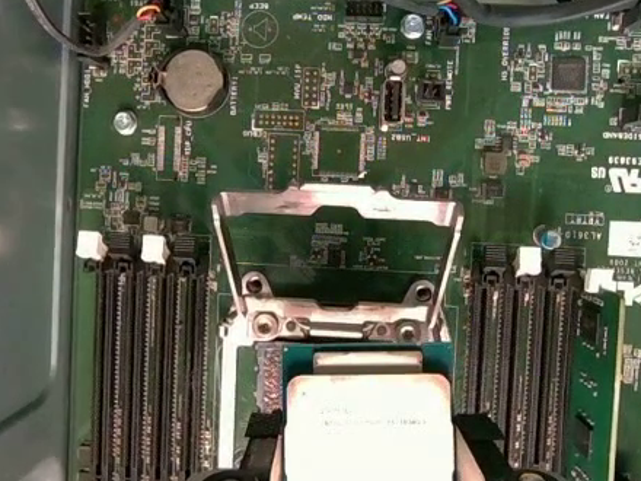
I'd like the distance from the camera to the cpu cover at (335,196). roughly 189 mm
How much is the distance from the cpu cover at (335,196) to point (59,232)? roughly 92 mm
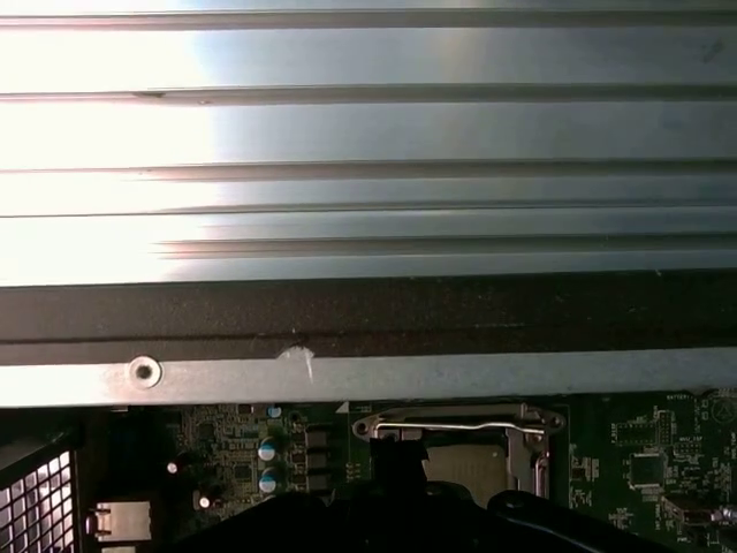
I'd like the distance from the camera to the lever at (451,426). roughly 216 mm
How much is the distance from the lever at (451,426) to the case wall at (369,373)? roughly 162 mm
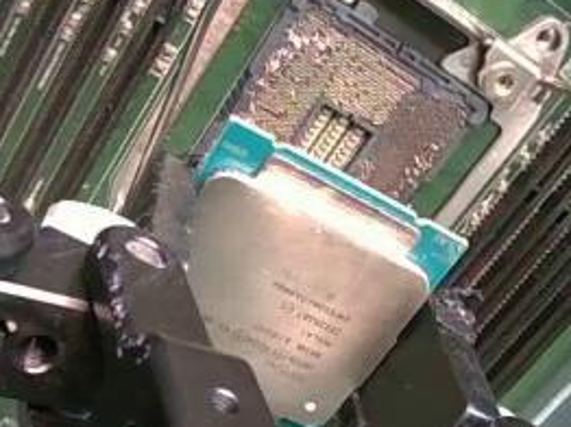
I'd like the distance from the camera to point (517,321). roughly 226 mm
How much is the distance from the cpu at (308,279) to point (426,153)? roughly 72 mm
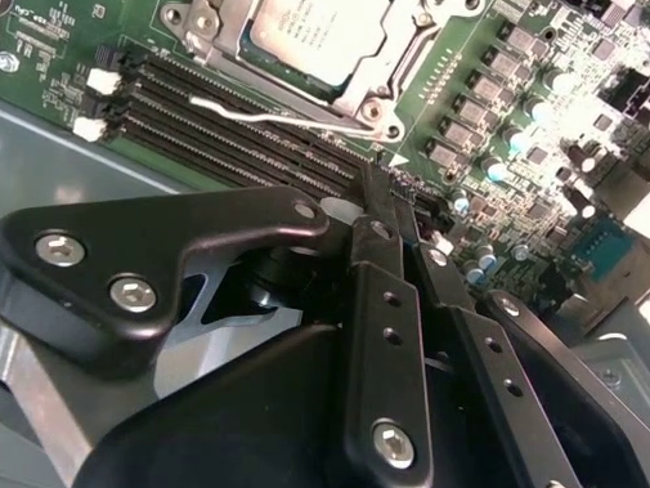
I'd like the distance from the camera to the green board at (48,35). roughly 192 mm
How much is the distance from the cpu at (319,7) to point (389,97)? roughly 42 mm
